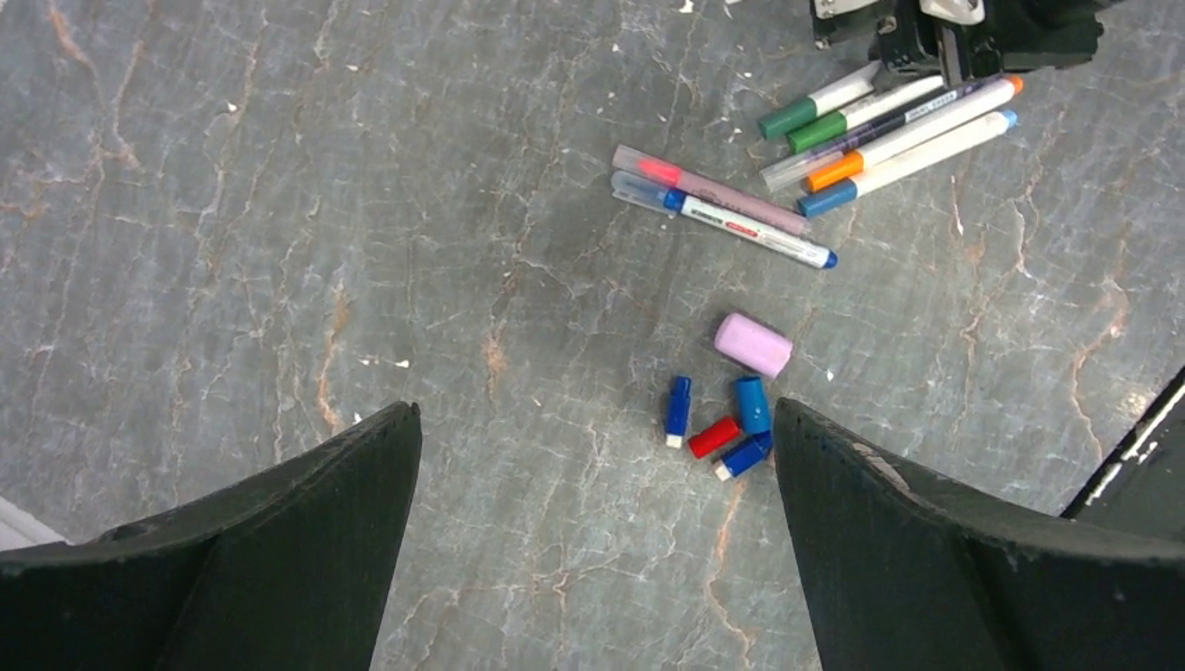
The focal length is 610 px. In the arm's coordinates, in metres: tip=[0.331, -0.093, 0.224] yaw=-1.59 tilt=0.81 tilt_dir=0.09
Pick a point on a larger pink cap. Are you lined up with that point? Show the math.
Larger pink cap: pixel (751, 343)
Going straight down, the gripper lands at: (635, 341)
Error right in the picture ≈ 0.065 m
Error up in the picture ≈ 0.001 m
Picture right, in the arm's axes = (cos(yaw), sin(yaw)) = (cos(-1.59), sin(-1.59)) = (-0.019, -1.000)
Picture up, in the arm's axes = (-sin(yaw), cos(yaw)) = (1.000, -0.019)
Move = error right × picture right + error up × picture up = 0.065 × (-0.019, -1.000) + 0.001 × (1.000, -0.019) = (0.000, -0.065) m
Goal = tip + move = (0.331, -0.093) + (0.000, -0.065) = (0.331, -0.158) m
Length of the move = √(0.000² + (-0.065)²) = 0.065 m
Lined up (within 0.02 m)? 0.065 ≥ 0.02, so no
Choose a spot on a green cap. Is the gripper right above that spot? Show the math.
Green cap: pixel (804, 139)
Going straight down, the gripper lands at: (635, 341)
Error right in the picture ≈ 0.094 m
Error up in the picture ≈ 0.114 m
Picture right, in the arm's axes = (cos(yaw), sin(yaw)) = (cos(-1.59), sin(-1.59)) = (-0.019, -1.000)
Picture up, in the arm's axes = (-sin(yaw), cos(yaw)) = (1.000, -0.019)
Move = error right × picture right + error up × picture up = 0.094 × (-0.019, -1.000) + 0.114 × (1.000, -0.019) = (0.112, -0.096) m
Goal = tip + move = (0.331, -0.093) + (0.112, -0.096) = (0.443, -0.189) m
Length of the move = √(0.112² + (-0.096)²) = 0.148 m
Lined up (within 0.02 m)? 0.148 ≥ 0.02, so no
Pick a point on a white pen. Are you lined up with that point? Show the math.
White pen: pixel (635, 189)
Going straight down, the gripper lands at: (635, 341)
Error right in the picture ≈ 0.000 m
Error up in the picture ≈ 0.088 m
Picture right, in the arm's axes = (cos(yaw), sin(yaw)) = (cos(-1.59), sin(-1.59)) = (-0.019, -1.000)
Picture up, in the arm's axes = (-sin(yaw), cos(yaw)) = (1.000, -0.019)
Move = error right × picture right + error up × picture up = 0.000 × (-0.019, -1.000) + 0.088 × (1.000, -0.019) = (0.088, -0.002) m
Goal = tip + move = (0.331, -0.093) + (0.088, -0.002) = (0.419, -0.095) m
Length of the move = √(0.088² + (-0.002)²) = 0.088 m
Lined up (within 0.02 m)? 0.088 ≥ 0.02, so no
